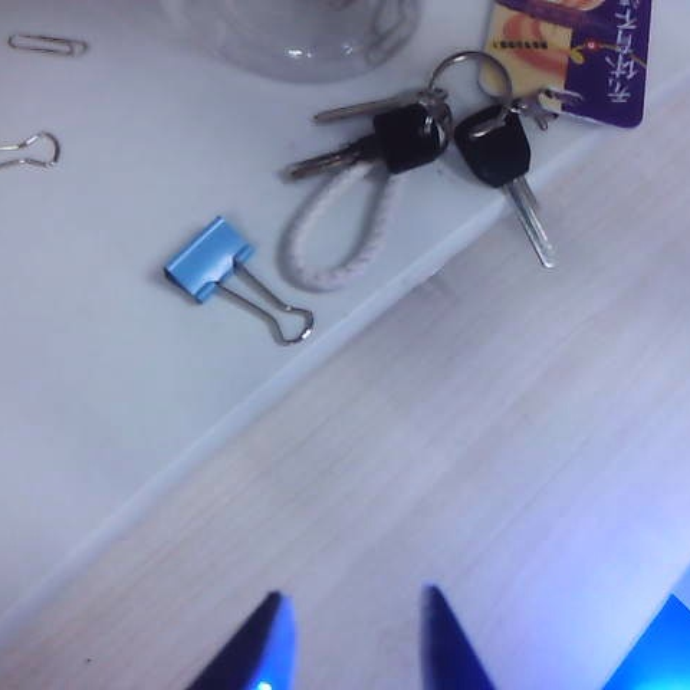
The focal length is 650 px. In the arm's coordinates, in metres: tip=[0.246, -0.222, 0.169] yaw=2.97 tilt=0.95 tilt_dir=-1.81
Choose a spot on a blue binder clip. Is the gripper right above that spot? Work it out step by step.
Blue binder clip: pixel (210, 259)
Where the gripper would land: (346, 634)
Error right in the image ~ -0.052 m
Error up in the image ~ 0.108 m
Image right, in the arm's axes = (cos(yaw), sin(yaw)) = (cos(2.97), sin(2.97)) = (-0.985, 0.171)
Image up, in the arm's axes = (-sin(yaw), cos(yaw)) = (-0.171, -0.985)
Move = error right * image right + error up * image up = -0.052 * (-0.985, 0.171) + 0.108 * (-0.171, -0.985) = (0.033, -0.115) m
Goal = tip + move = (0.246, -0.222) + (0.033, -0.115) = (0.279, -0.337) m
Length of the move = sqrt(0.033**2 + (-0.115)**2) = 0.120 m
Lined up (within 0.02 m)? 0.120 >= 0.02, so no
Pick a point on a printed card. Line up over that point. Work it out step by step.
Printed card: pixel (571, 43)
Where the gripper would land: (346, 634)
Error right in the image ~ 0.075 m
Error up in the image ~ 0.224 m
Image right, in the arm's axes = (cos(yaw), sin(yaw)) = (cos(2.97), sin(2.97)) = (-0.985, 0.171)
Image up, in the arm's axes = (-sin(yaw), cos(yaw)) = (-0.171, -0.985)
Move = error right * image right + error up * image up = 0.075 * (-0.985, 0.171) + 0.224 * (-0.171, -0.985) = (-0.112, -0.208) m
Goal = tip + move = (0.246, -0.222) + (-0.112, -0.208) = (0.134, -0.430) m
Length of the move = sqrt((-0.112)**2 + (-0.208)**2) = 0.236 m
Lined up already (within 0.02 m)? 0.236 >= 0.02, so no
